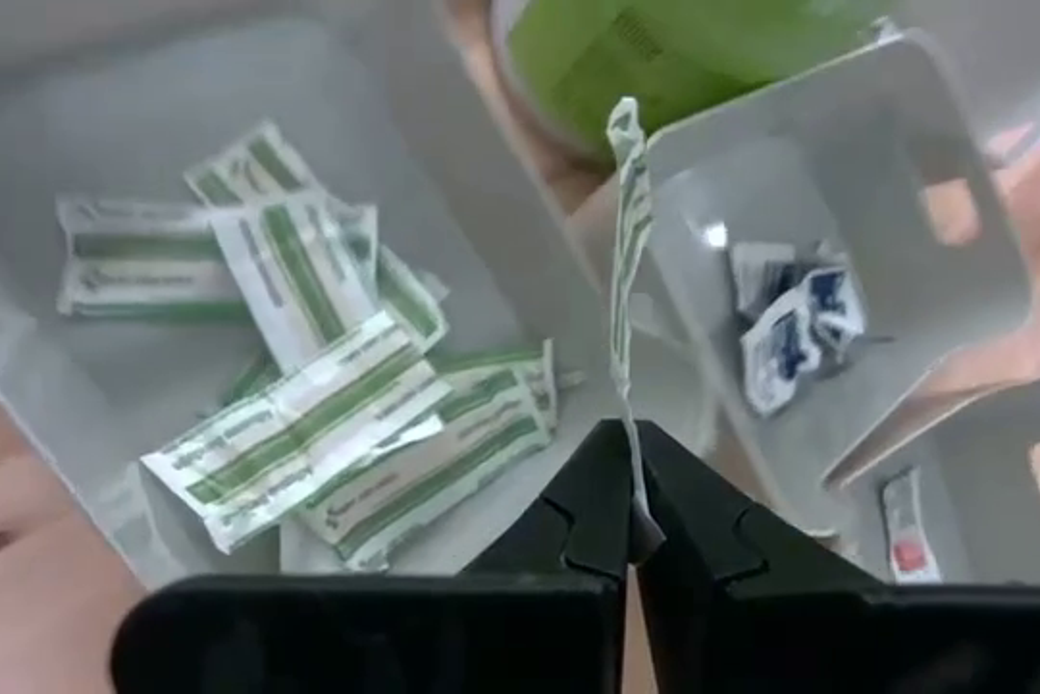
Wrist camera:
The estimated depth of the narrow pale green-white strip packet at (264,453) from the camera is 175 millimetres.
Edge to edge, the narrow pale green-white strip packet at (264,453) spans 32 millimetres.
